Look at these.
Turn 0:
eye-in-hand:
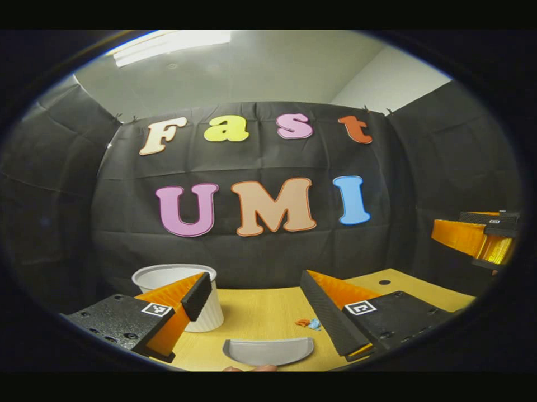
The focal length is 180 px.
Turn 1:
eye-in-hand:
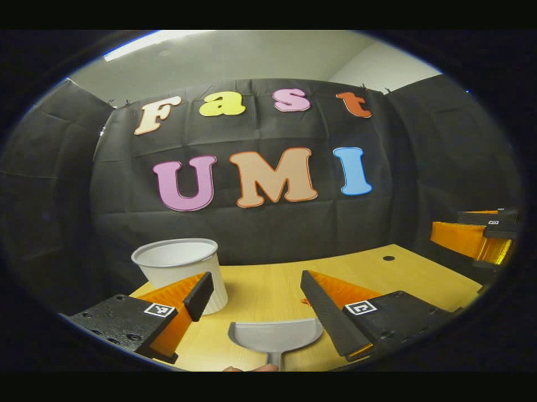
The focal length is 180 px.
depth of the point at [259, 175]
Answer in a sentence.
The camera sees the point at [259, 175] at a depth of 638 millimeters.
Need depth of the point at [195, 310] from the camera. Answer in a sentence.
The camera depth at the point at [195, 310] is 81 millimeters.
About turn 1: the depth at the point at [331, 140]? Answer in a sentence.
The depth of the point at [331, 140] is 657 millimeters.
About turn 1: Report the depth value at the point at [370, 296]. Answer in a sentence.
Seen from the camera, the point at [370, 296] lies at a depth of 74 millimeters.
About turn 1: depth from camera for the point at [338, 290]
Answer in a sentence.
Seen from the camera, the point at [338, 290] lies at a depth of 87 millimeters.
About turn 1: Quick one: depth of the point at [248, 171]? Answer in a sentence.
The camera depth at the point at [248, 171] is 634 millimeters.
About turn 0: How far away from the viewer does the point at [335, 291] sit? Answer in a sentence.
From the lens, the point at [335, 291] is about 86 millimeters away.
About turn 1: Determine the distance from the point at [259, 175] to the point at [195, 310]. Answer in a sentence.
Between the point at [259, 175] and the point at [195, 310], the distance is 585 millimeters.
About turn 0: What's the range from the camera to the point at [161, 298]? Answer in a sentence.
The camera is separated from the point at [161, 298] by 69 millimeters.
